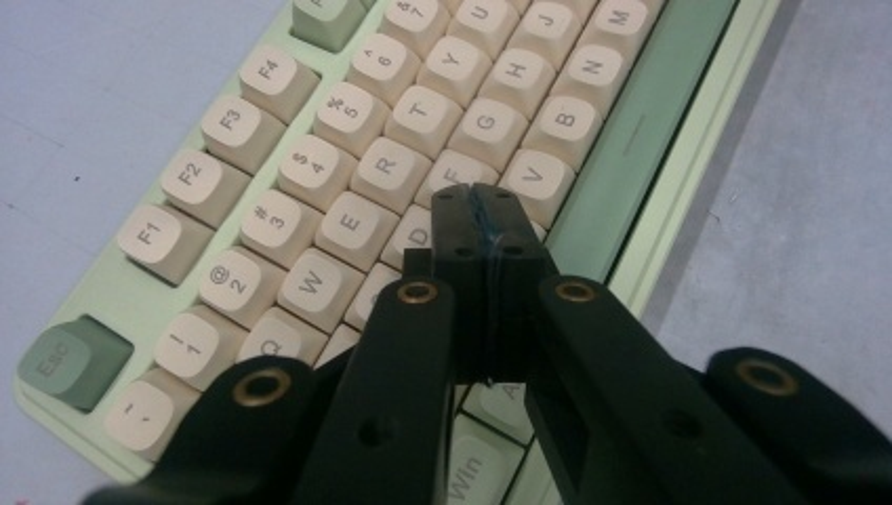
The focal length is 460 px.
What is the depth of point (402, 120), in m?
0.13
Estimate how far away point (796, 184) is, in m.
0.14
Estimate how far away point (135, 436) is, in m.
0.11
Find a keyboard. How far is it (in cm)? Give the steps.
Position in the image: (316, 158)
Edges: (80, 283), (749, 63)
Size in the image = √((749 - 80)² + (283 - 63)²) = 704 px
Physical size ≈ 20.2 cm
Depth = focal length · physical size / size in the image = 460 · 20.2 / 704 = 13.2 cm
